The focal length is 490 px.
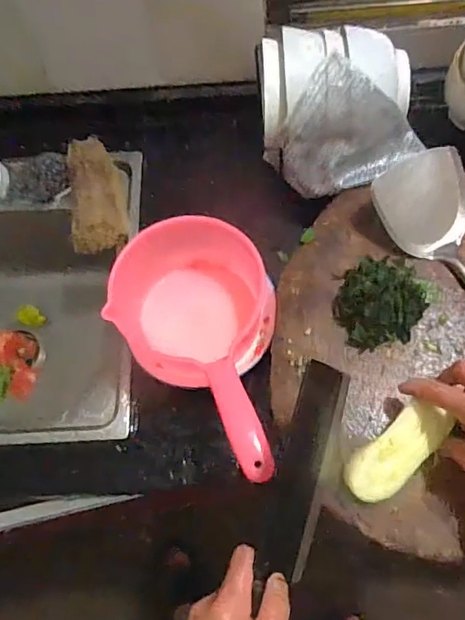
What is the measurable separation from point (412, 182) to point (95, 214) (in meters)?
0.401

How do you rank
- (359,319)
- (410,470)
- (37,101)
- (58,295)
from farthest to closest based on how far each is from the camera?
(58,295)
(37,101)
(359,319)
(410,470)

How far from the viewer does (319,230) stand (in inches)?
22.70

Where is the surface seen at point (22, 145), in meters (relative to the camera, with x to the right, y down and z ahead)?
(-0.297, -0.232, 0.743)

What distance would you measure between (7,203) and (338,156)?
480 mm

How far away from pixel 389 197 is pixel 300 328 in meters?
0.174

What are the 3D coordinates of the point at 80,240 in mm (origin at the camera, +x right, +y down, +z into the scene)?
(-199, -91, 677)

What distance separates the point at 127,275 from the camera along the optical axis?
1.804 feet

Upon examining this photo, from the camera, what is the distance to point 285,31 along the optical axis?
0.567 m

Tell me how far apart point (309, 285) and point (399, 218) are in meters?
0.123

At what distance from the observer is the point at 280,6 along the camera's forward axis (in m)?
0.640

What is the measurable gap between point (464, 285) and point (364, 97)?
0.234 meters

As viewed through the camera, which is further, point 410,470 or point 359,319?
point 359,319

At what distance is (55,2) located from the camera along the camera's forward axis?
714 millimetres

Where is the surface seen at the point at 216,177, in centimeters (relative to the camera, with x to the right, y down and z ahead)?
(-2.1, -19.6, 75.4)

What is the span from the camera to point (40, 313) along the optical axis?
2.768ft

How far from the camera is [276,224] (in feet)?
2.526

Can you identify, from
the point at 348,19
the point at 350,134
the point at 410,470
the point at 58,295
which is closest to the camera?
the point at 410,470

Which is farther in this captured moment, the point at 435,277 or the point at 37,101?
the point at 37,101

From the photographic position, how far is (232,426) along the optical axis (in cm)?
45.0

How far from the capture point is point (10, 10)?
0.696 meters

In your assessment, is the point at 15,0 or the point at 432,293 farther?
the point at 15,0

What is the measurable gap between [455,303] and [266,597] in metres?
0.354
